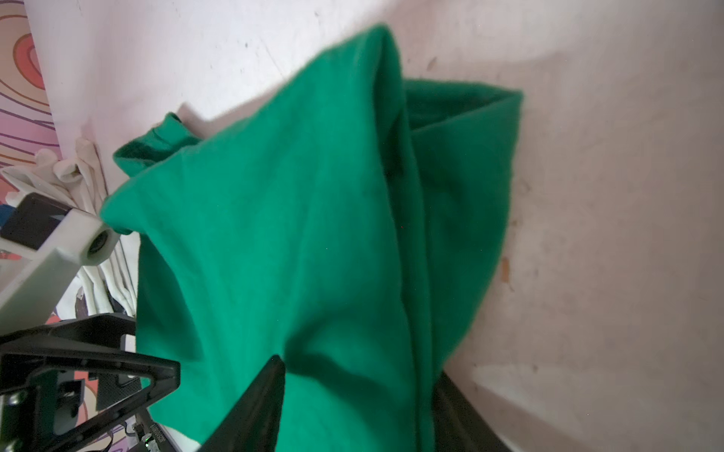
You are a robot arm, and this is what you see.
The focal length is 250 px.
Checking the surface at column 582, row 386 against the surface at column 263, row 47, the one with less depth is the surface at column 582, row 386.
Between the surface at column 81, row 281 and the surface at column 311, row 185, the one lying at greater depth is the surface at column 81, row 281.
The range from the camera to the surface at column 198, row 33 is 138 mm.
